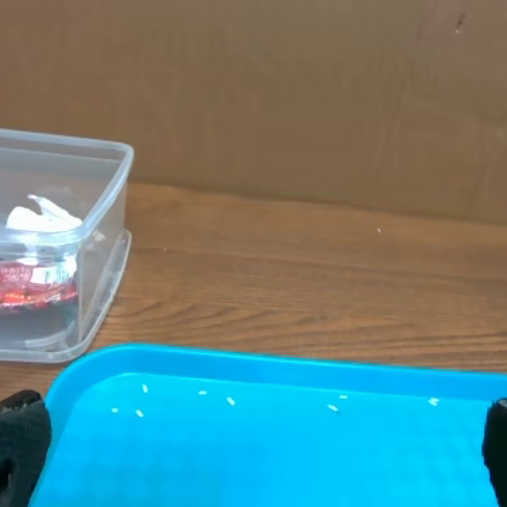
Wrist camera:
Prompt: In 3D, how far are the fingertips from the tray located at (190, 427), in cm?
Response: 20.8 cm from the fingertips.

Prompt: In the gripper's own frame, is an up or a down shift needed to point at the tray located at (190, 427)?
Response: The gripper should go down.

